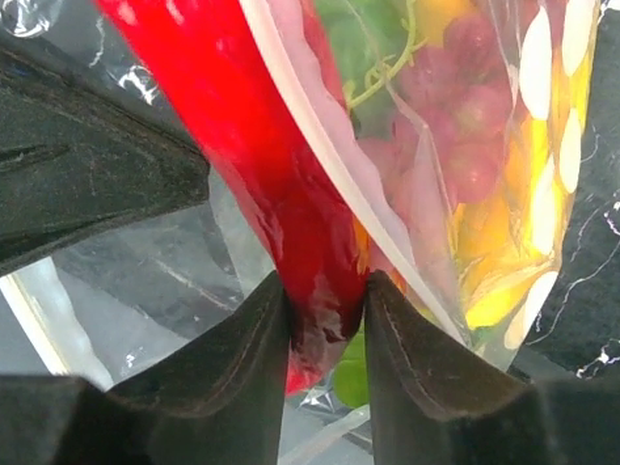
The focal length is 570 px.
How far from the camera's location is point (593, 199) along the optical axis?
290mm

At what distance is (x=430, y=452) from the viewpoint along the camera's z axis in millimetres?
56

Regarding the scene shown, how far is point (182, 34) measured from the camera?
0.348ft

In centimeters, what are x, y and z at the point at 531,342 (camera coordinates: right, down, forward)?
(13.4, 6.6, 34.1)

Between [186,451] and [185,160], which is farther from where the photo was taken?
[185,160]

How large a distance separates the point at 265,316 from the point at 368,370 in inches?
1.25

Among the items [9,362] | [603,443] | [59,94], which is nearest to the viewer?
[603,443]

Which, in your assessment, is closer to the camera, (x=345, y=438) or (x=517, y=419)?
(x=517, y=419)

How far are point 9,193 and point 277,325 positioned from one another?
62 mm

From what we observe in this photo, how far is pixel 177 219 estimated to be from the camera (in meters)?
0.400

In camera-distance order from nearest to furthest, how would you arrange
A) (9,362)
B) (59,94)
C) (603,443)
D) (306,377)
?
(603,443) → (59,94) → (306,377) → (9,362)

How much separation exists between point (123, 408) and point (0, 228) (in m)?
0.098

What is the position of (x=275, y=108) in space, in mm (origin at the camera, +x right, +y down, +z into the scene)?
(-7, -25, 115)

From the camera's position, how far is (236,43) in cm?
10.7

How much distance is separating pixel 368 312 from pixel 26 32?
14.00 inches

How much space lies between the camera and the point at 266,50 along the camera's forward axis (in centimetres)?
10.8

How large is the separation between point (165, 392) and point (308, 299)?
62 millimetres

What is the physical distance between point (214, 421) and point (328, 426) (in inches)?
15.50

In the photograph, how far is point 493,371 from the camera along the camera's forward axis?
3.23 inches

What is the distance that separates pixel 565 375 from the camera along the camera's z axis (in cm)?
34.2

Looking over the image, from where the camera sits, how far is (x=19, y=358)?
0.543 m

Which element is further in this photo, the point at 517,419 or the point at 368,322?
the point at 368,322

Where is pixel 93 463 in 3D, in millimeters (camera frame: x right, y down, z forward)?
(-14, 15, 39)
